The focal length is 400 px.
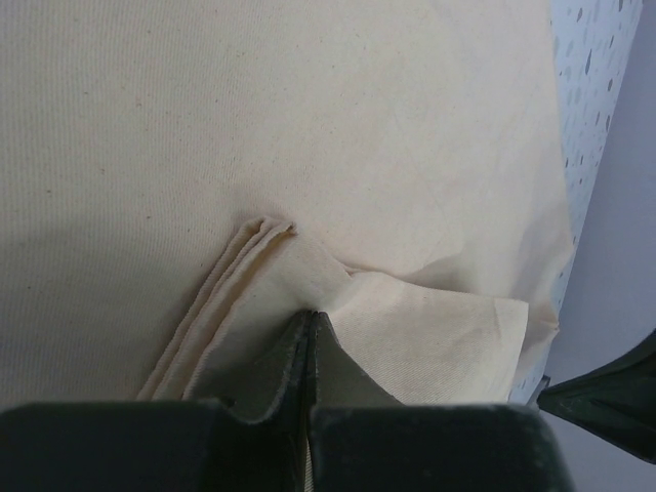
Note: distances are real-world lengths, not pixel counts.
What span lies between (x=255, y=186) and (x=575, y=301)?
0.68 meters

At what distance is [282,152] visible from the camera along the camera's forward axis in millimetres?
119

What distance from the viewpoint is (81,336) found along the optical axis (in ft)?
0.29

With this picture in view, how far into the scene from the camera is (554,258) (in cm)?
46.2

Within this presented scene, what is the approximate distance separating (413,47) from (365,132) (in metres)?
0.04

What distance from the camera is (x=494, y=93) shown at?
0.22m

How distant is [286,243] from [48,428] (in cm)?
9.1

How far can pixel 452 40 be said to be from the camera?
0.17 m

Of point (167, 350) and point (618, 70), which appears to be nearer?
point (167, 350)

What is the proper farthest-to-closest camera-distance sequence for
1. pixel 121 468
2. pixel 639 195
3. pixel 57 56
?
pixel 639 195, pixel 57 56, pixel 121 468

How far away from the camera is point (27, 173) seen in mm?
74

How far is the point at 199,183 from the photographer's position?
101mm

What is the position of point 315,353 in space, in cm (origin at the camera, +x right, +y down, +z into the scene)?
(-0.5, 2.6, 10.1)

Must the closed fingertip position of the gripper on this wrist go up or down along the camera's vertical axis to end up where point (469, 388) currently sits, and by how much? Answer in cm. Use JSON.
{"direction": "down", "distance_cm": 4.0}

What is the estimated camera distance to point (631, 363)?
0.998 ft

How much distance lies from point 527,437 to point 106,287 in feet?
0.29

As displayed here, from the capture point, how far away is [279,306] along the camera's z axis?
126mm

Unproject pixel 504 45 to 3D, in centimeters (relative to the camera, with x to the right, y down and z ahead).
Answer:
(9.2, -11.0, 21.4)

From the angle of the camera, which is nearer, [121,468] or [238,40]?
[121,468]

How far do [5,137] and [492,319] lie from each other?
8.03 inches

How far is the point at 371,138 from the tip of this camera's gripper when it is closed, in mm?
70

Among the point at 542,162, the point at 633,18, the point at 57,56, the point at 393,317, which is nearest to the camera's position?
the point at 57,56

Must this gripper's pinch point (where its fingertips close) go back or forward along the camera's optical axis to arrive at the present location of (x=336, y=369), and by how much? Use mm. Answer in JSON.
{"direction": "back", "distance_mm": 58}

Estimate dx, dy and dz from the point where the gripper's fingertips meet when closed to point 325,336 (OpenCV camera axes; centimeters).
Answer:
(0.6, 0.0, -3.5)

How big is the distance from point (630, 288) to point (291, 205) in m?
0.65

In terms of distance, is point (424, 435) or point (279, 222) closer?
point (424, 435)

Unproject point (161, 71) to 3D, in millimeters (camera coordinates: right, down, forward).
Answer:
(-38, -39, 87)
